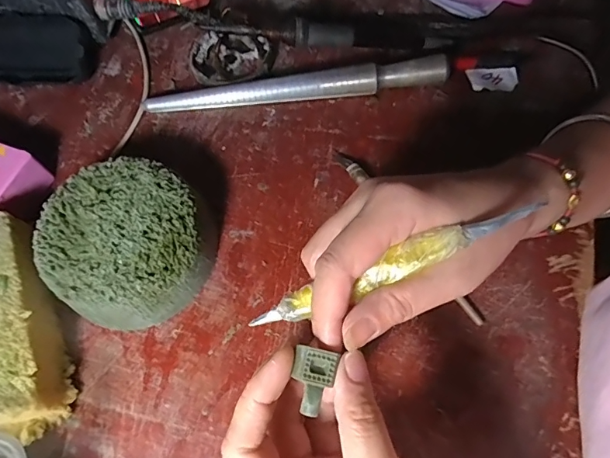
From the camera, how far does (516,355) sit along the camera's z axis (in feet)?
0.893

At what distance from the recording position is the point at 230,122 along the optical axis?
0.350 meters

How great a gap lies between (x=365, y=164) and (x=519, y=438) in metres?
0.205

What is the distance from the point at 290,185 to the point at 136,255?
0.401 feet

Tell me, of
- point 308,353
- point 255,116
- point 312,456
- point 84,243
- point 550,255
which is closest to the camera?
point 308,353

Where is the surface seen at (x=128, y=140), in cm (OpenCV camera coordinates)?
(-14.1, -7.1, 34.5)

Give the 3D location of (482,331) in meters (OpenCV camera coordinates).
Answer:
(0.114, 0.066, 0.278)

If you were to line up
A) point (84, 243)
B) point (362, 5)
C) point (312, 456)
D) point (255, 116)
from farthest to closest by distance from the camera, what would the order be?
point (362, 5)
point (255, 116)
point (84, 243)
point (312, 456)

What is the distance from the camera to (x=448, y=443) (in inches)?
9.94

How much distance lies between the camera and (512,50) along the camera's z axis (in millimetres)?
371

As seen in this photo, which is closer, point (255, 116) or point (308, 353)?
point (308, 353)

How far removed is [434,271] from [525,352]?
0.403ft

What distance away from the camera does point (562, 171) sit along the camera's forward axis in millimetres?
233

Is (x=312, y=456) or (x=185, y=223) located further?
(x=185, y=223)

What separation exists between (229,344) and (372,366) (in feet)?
0.303

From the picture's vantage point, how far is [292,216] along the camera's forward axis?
31.5cm

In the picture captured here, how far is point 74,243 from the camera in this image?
26.5 cm

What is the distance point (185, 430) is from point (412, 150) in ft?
0.833

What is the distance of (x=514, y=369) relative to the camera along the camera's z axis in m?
0.268

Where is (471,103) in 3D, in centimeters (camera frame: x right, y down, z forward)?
(13.7, -10.3, 35.6)

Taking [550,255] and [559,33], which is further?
[559,33]

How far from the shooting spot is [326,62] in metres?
0.377

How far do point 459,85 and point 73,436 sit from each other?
37.5 centimetres
